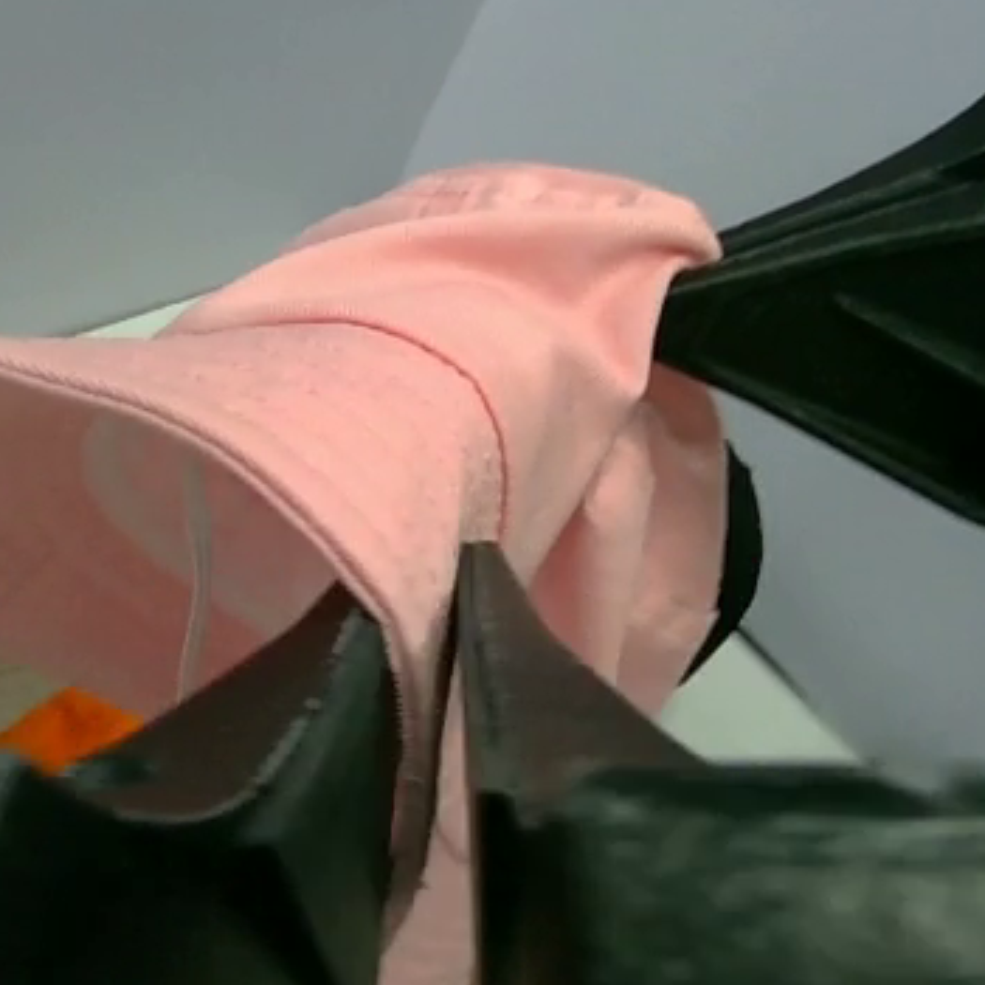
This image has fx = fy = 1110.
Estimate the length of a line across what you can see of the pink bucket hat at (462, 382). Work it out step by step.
True size ≈ 12.2 cm
Edge pixels: (143, 710), (652, 189)
Size in pixels = √((652 − 143)² + (710 − 189)²) = 728 px
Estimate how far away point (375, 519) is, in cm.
11.8
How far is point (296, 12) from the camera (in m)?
0.75
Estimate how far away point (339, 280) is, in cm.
16.2
